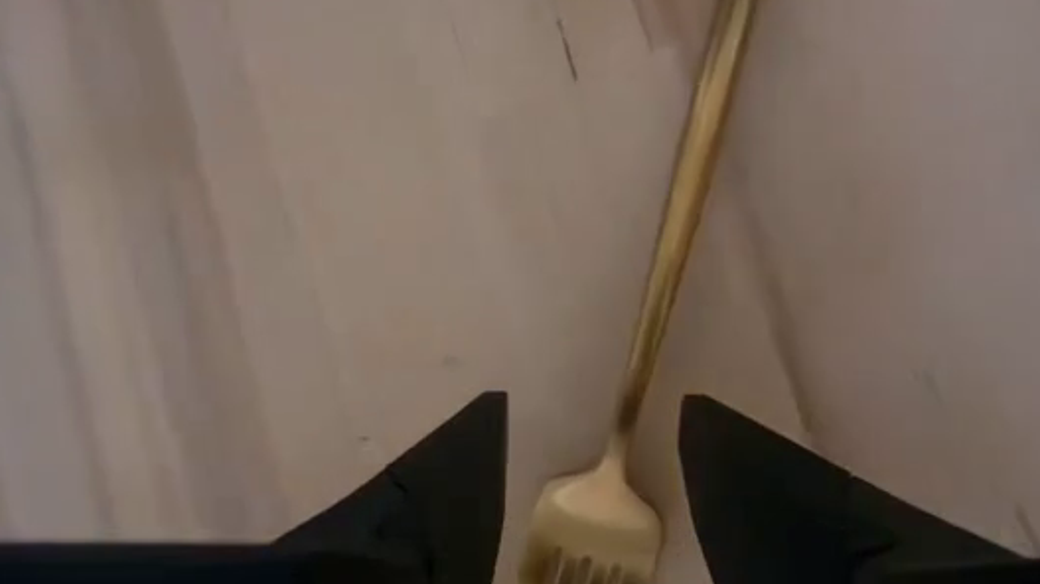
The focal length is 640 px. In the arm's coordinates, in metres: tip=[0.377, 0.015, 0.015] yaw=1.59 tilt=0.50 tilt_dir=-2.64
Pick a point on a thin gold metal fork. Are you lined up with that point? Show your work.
Thin gold metal fork: at (671, 277)
Spot straight below the gripper: (624, 422)
Gap right in the image ≈ 0.011 m
Gap up in the image ≈ 0.030 m
Image right, in the arm's axes = (cos(yaw), sin(yaw)) = (cos(1.59), sin(1.59)) = (-0.019, 1.000)
Image up, in the arm's axes = (-sin(yaw), cos(yaw)) = (-1.000, -0.019)
Move = gap right × image right + gap up × image up = 0.011 × (-0.019, 1.000) + 0.030 × (-1.000, -0.019) = (-0.030, 0.010) m
Target = tip + move = (0.377, 0.015) + (-0.030, 0.010) = (0.347, 0.025) m
Length of the move = √((-0.030)² + 0.010²) = 0.032 m
Lined up (within 0.02 m)? 0.032 ≥ 0.02, so no
